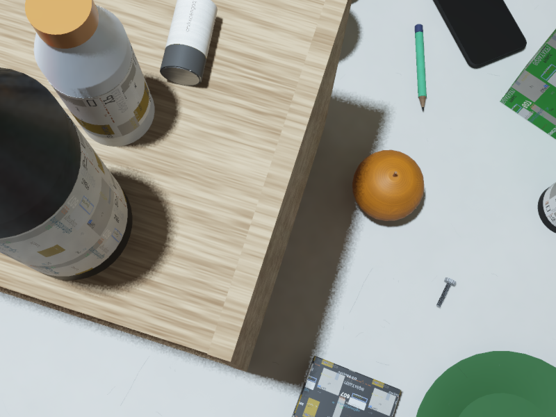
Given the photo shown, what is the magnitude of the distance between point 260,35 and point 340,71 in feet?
1.10

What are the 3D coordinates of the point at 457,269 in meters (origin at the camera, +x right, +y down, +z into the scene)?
(0.187, 0.063, 0.705)

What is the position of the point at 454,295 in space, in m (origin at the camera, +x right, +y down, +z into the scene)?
(0.183, 0.089, 0.698)

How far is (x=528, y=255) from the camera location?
0.71 m

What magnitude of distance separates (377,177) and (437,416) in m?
0.24

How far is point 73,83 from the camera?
13.07 inches

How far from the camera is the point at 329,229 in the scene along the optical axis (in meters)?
0.71

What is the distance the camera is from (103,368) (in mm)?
674

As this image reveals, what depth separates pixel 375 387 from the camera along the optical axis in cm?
64.6

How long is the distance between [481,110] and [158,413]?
1.543 feet

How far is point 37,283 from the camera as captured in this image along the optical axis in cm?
39.4

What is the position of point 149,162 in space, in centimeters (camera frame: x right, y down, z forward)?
(-7.9, -2.8, 41.4)

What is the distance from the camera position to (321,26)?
43.9cm

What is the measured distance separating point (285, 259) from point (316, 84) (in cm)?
30.7

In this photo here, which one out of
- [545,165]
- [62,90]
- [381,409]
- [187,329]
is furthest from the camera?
[545,165]

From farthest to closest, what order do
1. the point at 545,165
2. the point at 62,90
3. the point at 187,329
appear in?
the point at 545,165 → the point at 187,329 → the point at 62,90

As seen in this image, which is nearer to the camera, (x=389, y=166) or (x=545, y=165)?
(x=389, y=166)

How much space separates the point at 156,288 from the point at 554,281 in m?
0.47

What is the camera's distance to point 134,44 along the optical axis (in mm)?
434

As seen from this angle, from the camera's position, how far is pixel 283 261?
0.70 m

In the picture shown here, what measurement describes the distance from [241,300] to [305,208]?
1.096ft

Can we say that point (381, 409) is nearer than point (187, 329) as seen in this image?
No

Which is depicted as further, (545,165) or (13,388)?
(545,165)
